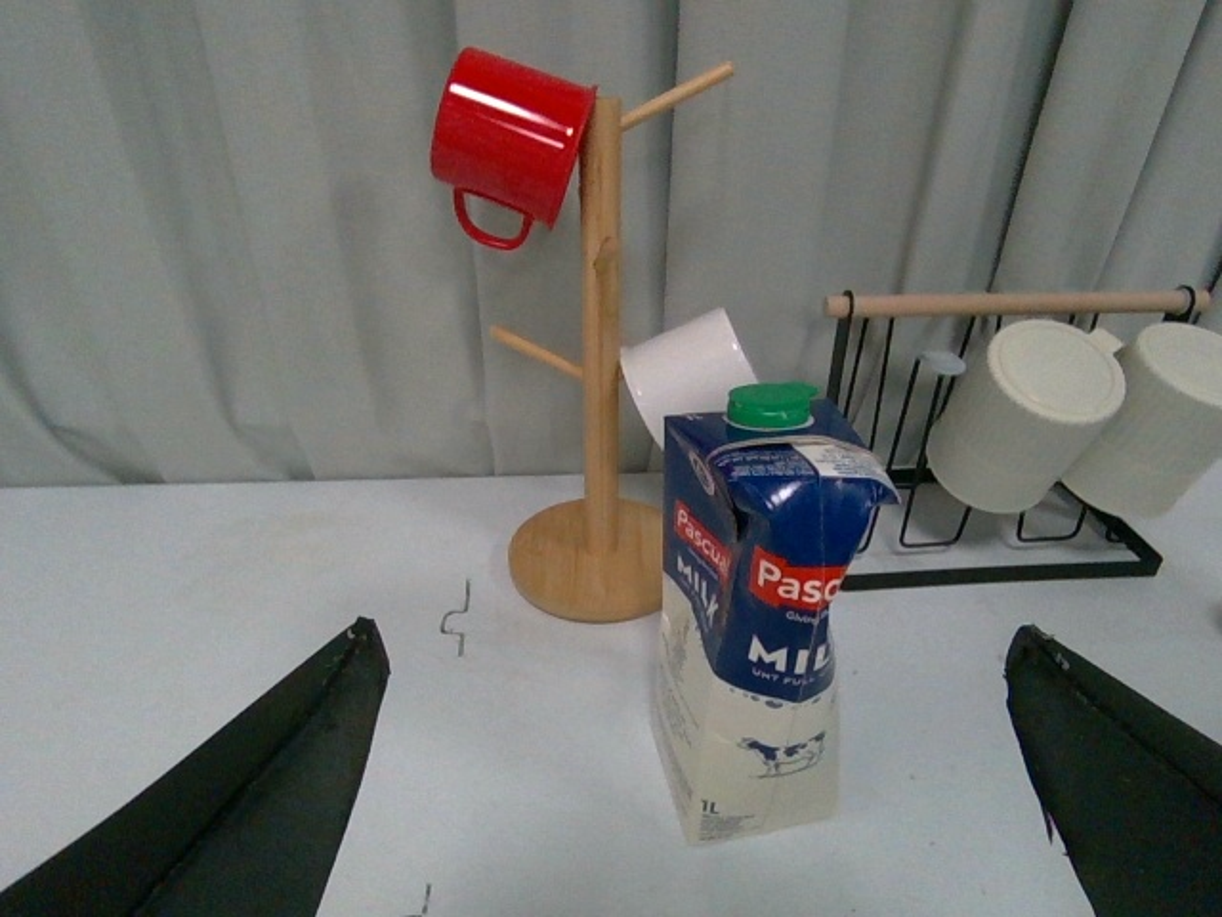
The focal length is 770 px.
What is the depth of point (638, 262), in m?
0.50
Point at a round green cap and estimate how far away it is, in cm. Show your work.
Pixel: (766, 405)
Edges: (728, 405), (808, 405)
Size in the image = 808 - 728 = 80 px
True size ~ 2.8 cm
Distance from the camera = focal length * true size / size in the image = 770 * 2.8 / 80 = 26.9 cm
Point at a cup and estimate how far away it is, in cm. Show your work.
Pixel: (510, 119)
Edges: (434, 130), (570, 176)
Size in the image = sqrt((570 - 434)**2 + (176 - 130)**2) = 144 px
True size ~ 6.7 cm
Distance from the camera = focal length * true size / size in the image = 770 * 6.7 / 144 = 35.8 cm
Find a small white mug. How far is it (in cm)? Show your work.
Pixel: (684, 371)
Edges: (634, 401), (741, 351)
Size in the image = sqrt((741 - 634)**2 + (401 - 351)**2) = 118 px
True size ~ 6.5 cm
Distance from the camera = focal length * true size / size in the image = 770 * 6.5 / 118 = 42.4 cm
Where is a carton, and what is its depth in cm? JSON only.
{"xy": [766, 511], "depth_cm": 23.8}
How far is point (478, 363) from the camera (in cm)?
53.7
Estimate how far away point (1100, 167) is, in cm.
48.8
